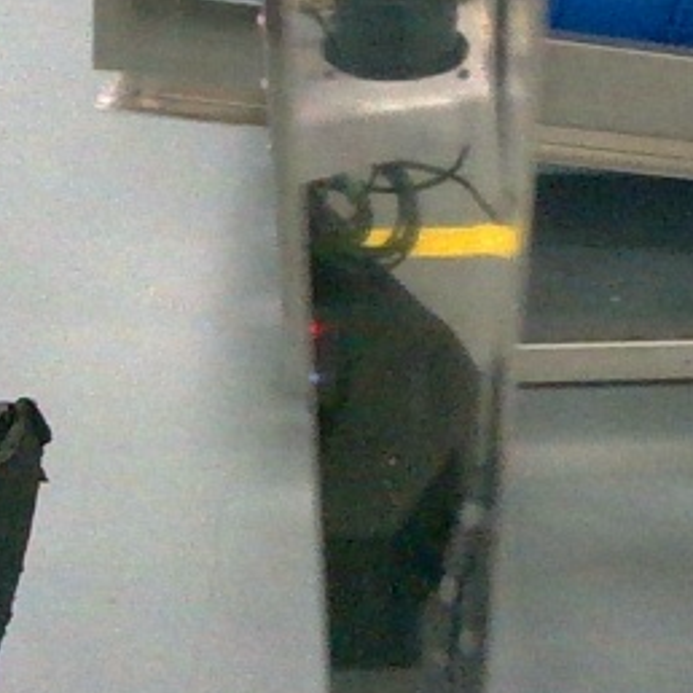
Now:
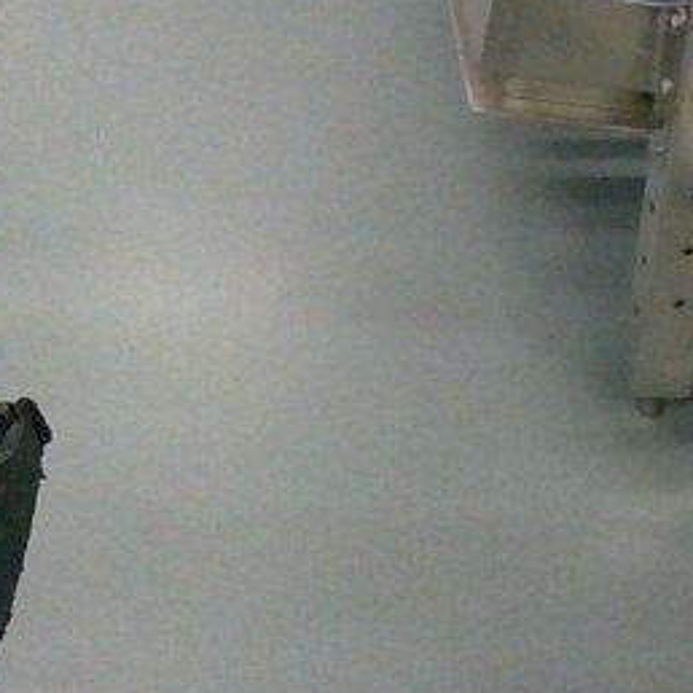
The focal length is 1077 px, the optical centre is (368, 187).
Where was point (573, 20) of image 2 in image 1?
[181, 19]
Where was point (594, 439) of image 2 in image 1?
[253, 433]
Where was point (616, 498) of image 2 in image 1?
[252, 491]
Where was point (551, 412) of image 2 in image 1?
[221, 407]
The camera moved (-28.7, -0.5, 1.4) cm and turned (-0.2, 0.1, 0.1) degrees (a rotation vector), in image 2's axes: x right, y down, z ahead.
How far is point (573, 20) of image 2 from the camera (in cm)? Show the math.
In image 1: (181, 19)
Lens distortion: small
With the camera's turn undone = (181, 19) rotated by (0.2, -0.1, -0.1) degrees = (179, 15)
Parallax in x = 179 - 573 = -394 px
Pixels from centre = 179 - 368 = -189 px
Depth = (focal length · move right - pixels from centre · move ahead) / parallax = (1077 · (-28.7) - (-189) · 1.4) / (-394) = (-30909.9 - (-264.6)) / (-394) = -30645.3 / (-394) = 77.8 cm
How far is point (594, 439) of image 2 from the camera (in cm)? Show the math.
In image 1: (253, 433)
Lens distortion: small
With the camera's turn undone = (253, 433) rotated by (0.2, -0.1, -0.1) degrees = (252, 429)
Parallax in x = 252 - 594 = -342 px
Pixels from centre = 252 - 368 = -116 px
Depth = (focal length · move right - pixels from centre · move ahead) / parallax = (1077 · (-28.7) - (-116) · 1.4) / (-342) = (-30909.9 - (-162.4)) / (-342) = -30747.5 / (-342) = 89.9 cm
